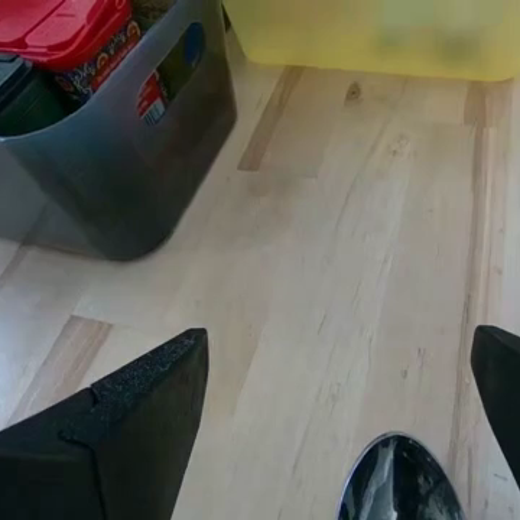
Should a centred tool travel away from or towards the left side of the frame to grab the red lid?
towards
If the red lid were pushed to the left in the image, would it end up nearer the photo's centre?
no
